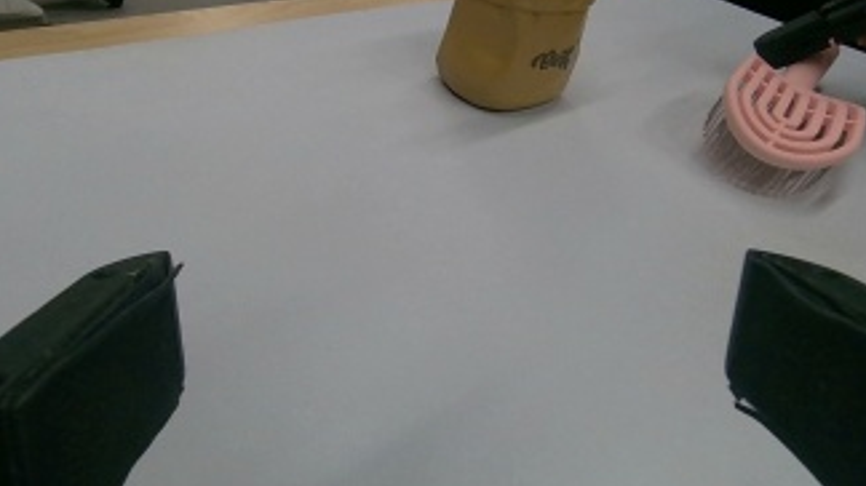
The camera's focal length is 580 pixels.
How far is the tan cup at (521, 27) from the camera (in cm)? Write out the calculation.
Real size ≈ 7.7 cm
Edge pixels: (452, 6), (579, 45)
Size in pixels = √((579 - 452)² + (45 - 6)²) = 133 px
Distance from the camera = focal length · real size / size in pixels = 580 · 7.7 / 133 = 33.6 cm
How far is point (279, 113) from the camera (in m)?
0.31
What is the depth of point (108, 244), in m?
0.22
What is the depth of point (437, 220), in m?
0.26
